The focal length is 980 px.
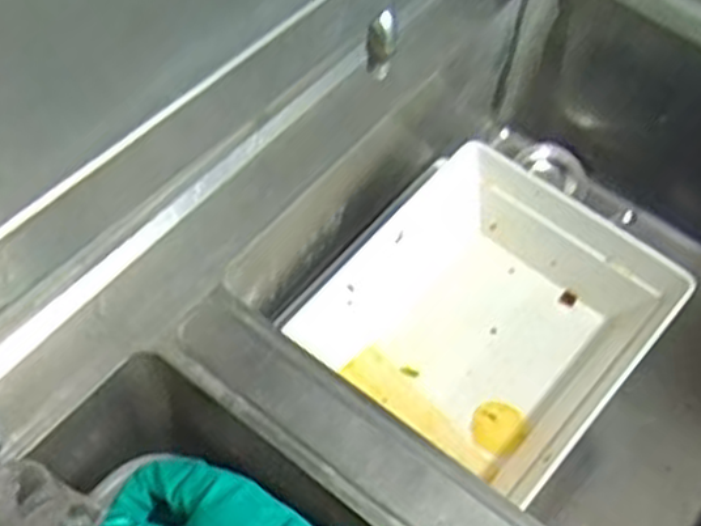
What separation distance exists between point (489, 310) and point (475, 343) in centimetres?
4.0

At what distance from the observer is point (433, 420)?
927mm

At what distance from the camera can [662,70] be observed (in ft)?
3.45

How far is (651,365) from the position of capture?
1.13 m

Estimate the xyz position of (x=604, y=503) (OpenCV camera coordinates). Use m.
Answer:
(0.248, 0.233, 0.967)

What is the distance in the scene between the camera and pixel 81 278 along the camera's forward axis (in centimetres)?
74.9

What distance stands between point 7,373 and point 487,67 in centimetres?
66.1

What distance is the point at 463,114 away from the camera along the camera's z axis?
114.6cm

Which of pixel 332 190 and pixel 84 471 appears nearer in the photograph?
pixel 84 471

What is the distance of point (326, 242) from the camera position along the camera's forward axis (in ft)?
3.08

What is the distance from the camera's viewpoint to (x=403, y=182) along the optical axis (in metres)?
1.11

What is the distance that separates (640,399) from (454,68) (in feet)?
1.35

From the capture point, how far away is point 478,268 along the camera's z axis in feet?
3.31

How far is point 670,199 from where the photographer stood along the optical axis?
47.32 inches

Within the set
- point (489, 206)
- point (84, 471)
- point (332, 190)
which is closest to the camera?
point (84, 471)

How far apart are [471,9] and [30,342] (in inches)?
22.88

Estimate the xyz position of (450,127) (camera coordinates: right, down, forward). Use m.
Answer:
(0.116, -0.157, 1.138)

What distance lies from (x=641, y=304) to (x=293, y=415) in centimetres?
38.6

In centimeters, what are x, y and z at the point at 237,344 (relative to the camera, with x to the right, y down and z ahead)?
(-8.2, 5.9, 72.1)

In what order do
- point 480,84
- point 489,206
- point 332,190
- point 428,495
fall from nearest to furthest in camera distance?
point 428,495 → point 332,190 → point 489,206 → point 480,84

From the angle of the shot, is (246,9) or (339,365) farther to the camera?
(339,365)

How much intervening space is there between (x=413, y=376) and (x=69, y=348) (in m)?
0.35
